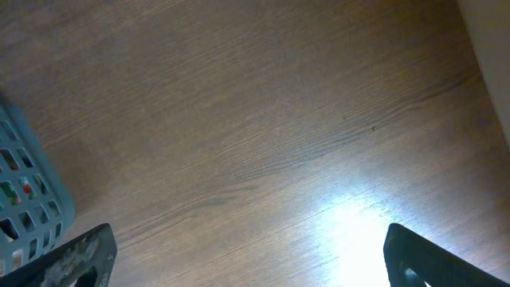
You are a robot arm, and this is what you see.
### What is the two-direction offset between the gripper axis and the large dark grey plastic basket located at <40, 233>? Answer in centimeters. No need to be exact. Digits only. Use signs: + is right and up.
[-23, -13]

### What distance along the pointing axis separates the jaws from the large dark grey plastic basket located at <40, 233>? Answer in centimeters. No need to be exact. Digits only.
13

